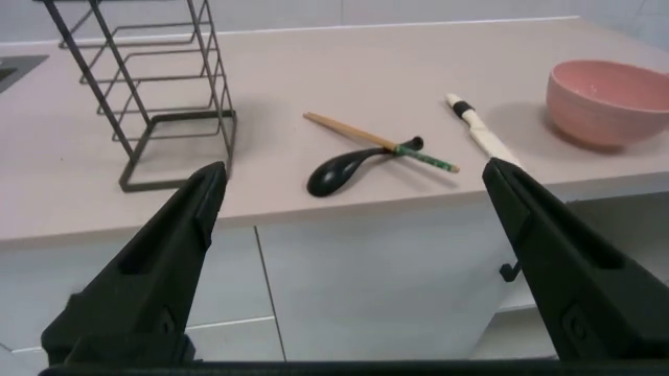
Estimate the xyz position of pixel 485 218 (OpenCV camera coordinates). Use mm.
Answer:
(184, 31, 410)

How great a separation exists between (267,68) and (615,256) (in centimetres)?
62.6

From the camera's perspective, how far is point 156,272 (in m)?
0.079

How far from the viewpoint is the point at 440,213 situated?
1.277 ft

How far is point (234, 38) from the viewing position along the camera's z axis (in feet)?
2.484

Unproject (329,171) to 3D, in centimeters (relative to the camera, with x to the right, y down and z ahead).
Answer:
(-0.3, -2.2, 35.4)

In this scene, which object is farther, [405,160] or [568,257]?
[405,160]

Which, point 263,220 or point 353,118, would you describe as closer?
point 263,220

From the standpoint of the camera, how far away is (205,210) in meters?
0.108

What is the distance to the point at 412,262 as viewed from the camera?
45.2 cm

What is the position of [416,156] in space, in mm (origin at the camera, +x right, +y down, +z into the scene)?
(91, -40, 369)

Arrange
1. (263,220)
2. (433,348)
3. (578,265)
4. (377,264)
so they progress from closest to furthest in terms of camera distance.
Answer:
(578,265), (263,220), (377,264), (433,348)

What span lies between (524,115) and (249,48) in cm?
53.1

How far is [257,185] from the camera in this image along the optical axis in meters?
0.373

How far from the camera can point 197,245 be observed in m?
0.103

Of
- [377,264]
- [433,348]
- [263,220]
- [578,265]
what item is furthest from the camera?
[433,348]

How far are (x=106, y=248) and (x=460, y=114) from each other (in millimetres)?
462

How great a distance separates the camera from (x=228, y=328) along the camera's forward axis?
19.83 inches

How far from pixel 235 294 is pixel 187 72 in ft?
1.346

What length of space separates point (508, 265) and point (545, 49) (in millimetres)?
490

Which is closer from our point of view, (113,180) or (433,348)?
(113,180)

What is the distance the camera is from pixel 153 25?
2.369ft
